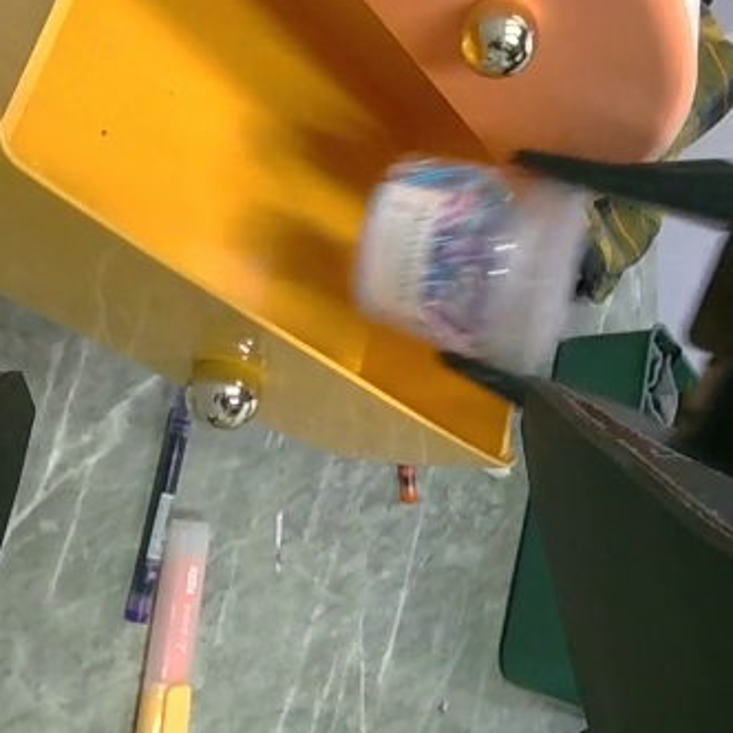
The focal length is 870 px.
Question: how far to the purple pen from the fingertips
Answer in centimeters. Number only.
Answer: 27.6

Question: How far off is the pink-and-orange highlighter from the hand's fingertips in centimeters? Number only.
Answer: 29.5

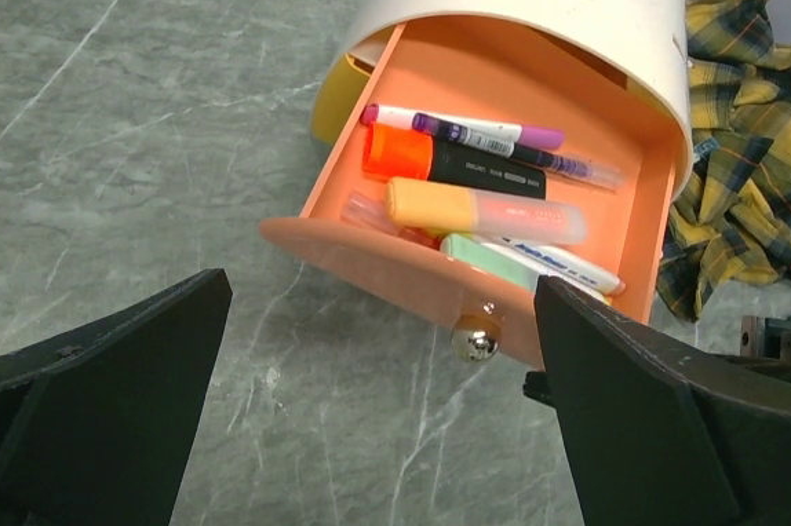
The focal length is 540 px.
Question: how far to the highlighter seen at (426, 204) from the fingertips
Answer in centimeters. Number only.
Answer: 10.8

